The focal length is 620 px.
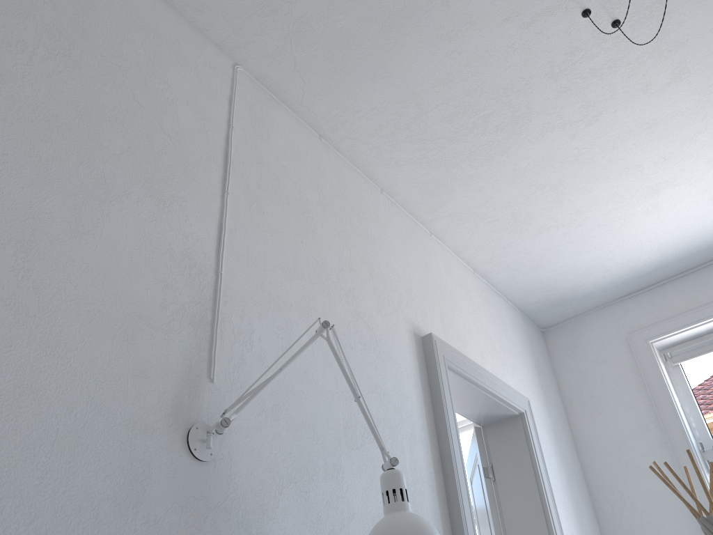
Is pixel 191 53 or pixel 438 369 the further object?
pixel 438 369

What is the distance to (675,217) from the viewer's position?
10.9 ft

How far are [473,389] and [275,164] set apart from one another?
1384 mm

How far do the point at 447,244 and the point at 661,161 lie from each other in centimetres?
112

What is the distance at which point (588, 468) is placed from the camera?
3.62 m

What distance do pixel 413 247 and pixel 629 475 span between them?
183 centimetres

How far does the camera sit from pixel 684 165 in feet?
9.90

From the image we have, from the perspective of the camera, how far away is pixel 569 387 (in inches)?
154

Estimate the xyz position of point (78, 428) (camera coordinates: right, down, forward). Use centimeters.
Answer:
(-56, 31, 124)

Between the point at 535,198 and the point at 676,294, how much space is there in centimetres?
130

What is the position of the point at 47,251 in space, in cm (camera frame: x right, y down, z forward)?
(-68, -5, 136)

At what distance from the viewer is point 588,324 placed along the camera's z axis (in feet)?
13.2

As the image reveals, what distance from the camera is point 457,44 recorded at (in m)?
2.39

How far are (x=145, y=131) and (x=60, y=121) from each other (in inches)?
10.9

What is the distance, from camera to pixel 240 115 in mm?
2248

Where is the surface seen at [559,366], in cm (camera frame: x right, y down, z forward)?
(132, 61, 401)

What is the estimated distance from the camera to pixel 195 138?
197 cm

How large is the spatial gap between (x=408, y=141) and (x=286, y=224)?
0.87 meters

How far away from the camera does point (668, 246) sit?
3539 mm

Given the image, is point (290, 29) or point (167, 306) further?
point (290, 29)

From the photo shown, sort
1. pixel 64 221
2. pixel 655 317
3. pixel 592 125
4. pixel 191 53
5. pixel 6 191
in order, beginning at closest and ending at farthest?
pixel 6 191
pixel 64 221
pixel 191 53
pixel 592 125
pixel 655 317

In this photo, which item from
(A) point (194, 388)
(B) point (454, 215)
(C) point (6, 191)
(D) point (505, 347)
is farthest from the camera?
(D) point (505, 347)

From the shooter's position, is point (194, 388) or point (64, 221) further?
point (194, 388)
